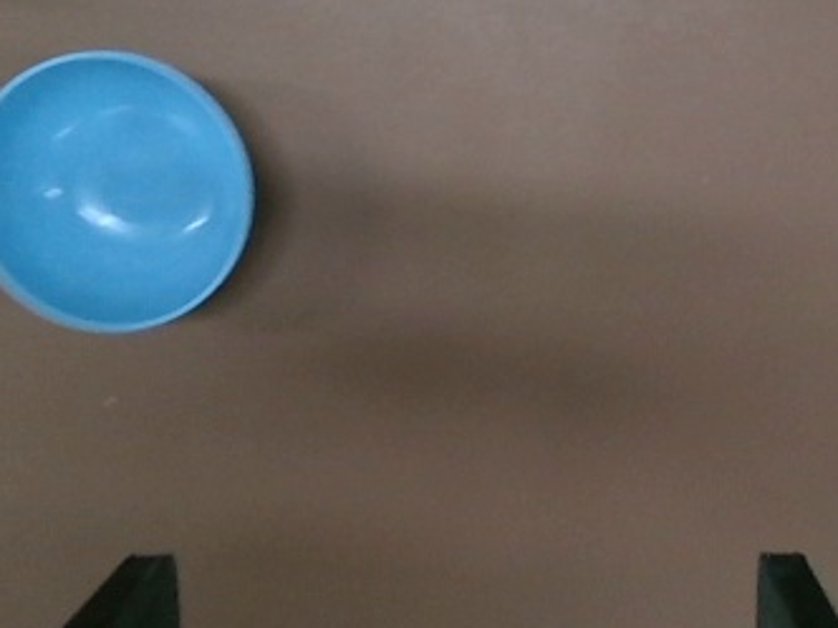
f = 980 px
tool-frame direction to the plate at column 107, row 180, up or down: up
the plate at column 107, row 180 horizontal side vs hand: left
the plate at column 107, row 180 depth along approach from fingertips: 34.5 centimeters
